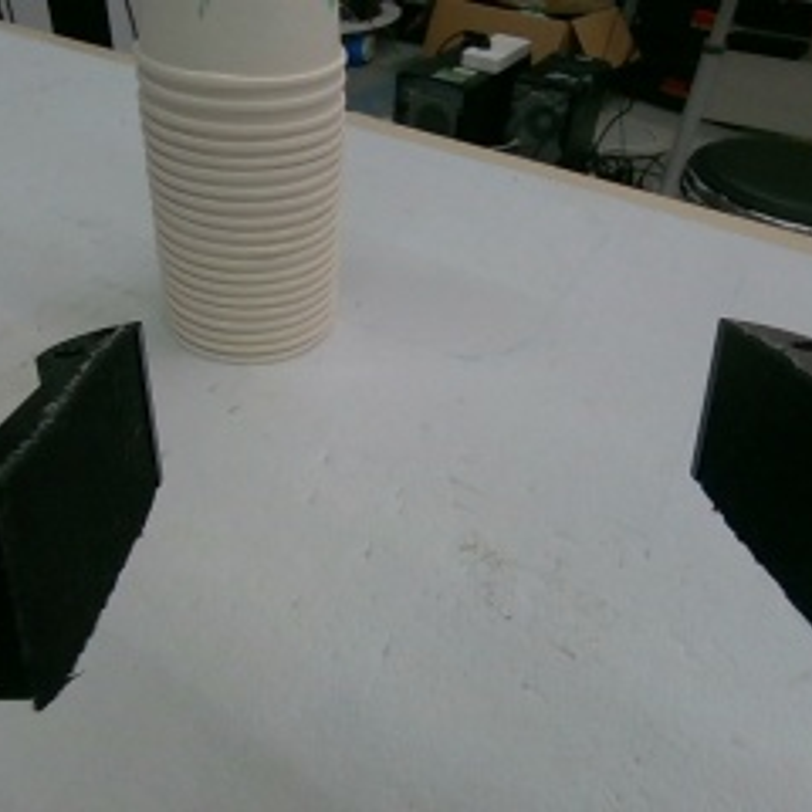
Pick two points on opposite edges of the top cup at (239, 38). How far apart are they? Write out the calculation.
Physical size ≈ 6.2 cm
Endpoints: (140, 38), (336, 38)
Size in the image = 336 − 140 = 196 px
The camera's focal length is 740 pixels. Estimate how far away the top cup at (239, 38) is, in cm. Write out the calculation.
Distance from the camera = focal length × physical size ÷ size in the image = 740 × 6.2 ÷ 196 = 23.4 cm
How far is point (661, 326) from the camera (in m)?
0.330
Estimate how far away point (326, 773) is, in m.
0.173
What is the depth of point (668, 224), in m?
0.411
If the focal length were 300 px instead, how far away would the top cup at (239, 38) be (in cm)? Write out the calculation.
Distance from the camera = focal length × physical size ÷ size in the image = 300 × 6.2 ÷ 196 = 9.5 cm
